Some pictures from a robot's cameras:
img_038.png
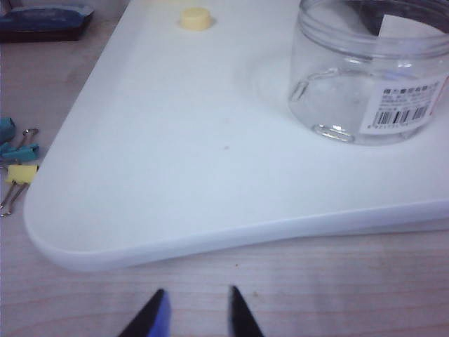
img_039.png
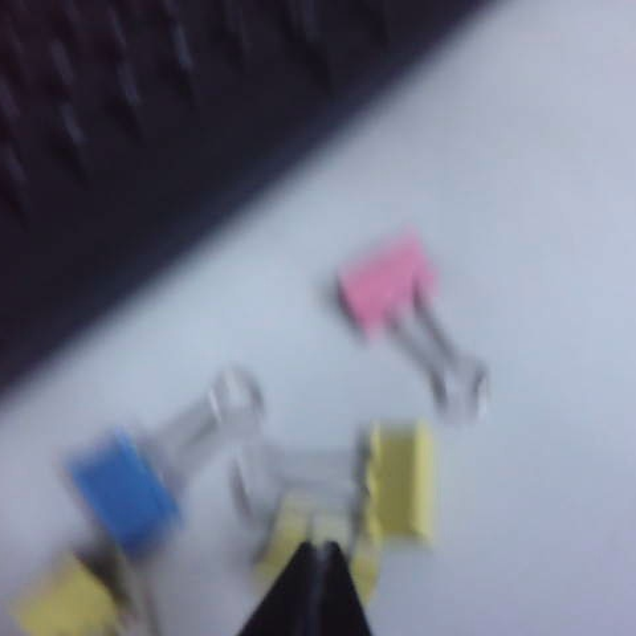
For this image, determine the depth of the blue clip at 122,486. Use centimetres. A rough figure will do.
About 15cm from the camera.
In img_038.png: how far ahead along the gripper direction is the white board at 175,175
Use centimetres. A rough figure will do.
Approx. 11cm.
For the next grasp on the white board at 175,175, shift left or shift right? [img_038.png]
Pretty sure it's left.
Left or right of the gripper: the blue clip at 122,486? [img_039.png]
For the blue clip at 122,486, it's left.
